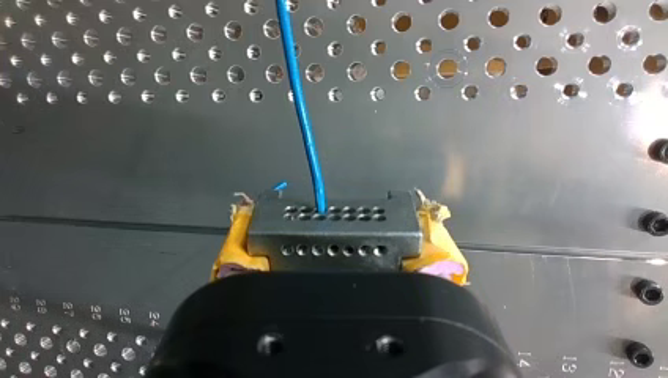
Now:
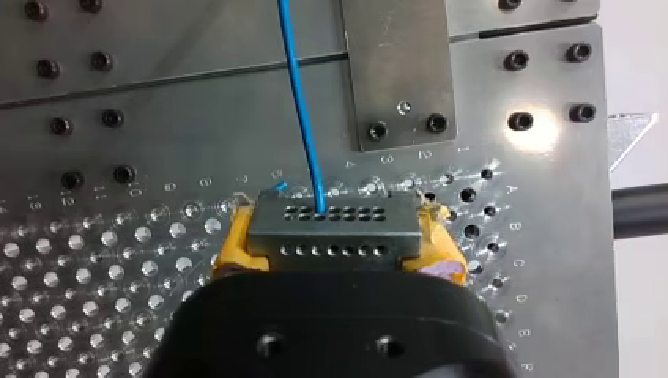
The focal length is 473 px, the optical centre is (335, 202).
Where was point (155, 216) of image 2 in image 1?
out of view
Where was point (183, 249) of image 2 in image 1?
out of view
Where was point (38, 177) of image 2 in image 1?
[588, 340]
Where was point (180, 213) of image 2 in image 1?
out of view
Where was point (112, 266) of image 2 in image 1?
out of view
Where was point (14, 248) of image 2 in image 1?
out of view
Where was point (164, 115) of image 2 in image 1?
out of view
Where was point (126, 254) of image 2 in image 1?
out of view
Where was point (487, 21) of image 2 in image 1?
out of view
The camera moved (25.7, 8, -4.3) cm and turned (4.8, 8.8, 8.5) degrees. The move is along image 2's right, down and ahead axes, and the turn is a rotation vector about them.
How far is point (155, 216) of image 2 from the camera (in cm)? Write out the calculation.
Match in image 1: out of view, so can't triangulate
Estimated depth ~ 26.7 cm
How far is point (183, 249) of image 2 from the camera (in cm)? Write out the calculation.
Match in image 1: out of view, so can't triangulate
Estimated depth ~ 26.9 cm
